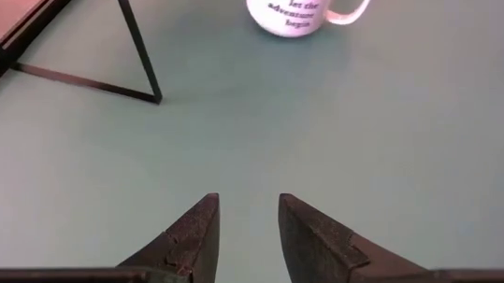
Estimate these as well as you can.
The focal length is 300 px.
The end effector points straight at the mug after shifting 0.059 m right and 0.095 m up.
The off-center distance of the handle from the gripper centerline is 0.131 m right.
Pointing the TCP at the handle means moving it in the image up.
